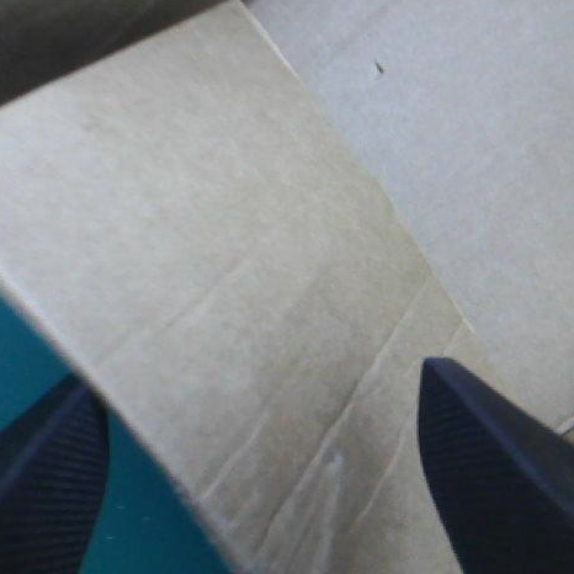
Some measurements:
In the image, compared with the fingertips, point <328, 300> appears higher.
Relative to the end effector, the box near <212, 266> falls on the left.
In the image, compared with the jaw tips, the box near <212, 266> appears higher.
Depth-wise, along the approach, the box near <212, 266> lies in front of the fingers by 17 mm.
